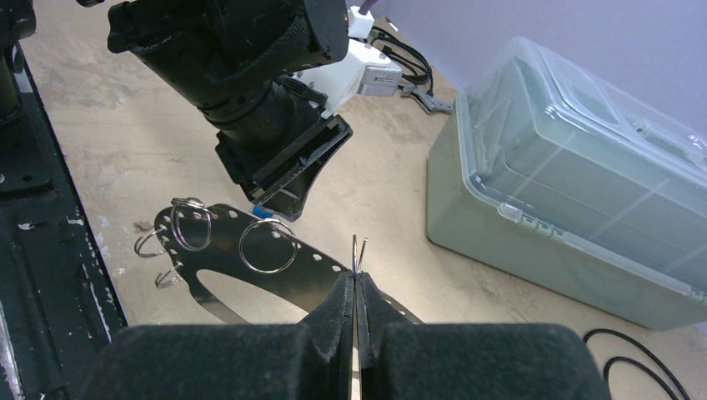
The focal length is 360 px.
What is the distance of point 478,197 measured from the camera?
37.0 cm

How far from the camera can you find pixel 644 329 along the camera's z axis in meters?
0.523

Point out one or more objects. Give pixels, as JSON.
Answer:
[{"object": "keyring", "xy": [241, 251]}]

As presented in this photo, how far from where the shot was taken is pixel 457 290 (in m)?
0.429

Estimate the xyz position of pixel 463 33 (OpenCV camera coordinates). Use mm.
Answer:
(224, -374, 785)

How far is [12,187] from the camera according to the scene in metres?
0.293

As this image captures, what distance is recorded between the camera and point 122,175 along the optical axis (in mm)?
350

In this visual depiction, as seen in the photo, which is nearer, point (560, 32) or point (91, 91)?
point (91, 91)

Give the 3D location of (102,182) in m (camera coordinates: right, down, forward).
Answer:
(-0.242, -0.022, 0.337)

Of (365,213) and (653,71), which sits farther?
(653,71)

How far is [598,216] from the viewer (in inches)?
14.74

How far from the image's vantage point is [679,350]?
0.526 meters

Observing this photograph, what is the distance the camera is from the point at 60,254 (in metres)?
0.284

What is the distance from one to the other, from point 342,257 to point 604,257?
0.940ft

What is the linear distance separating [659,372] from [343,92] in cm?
55.5

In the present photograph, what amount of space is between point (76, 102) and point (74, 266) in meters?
0.200

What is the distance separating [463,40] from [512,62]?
0.420 metres

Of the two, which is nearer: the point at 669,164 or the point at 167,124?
the point at 669,164
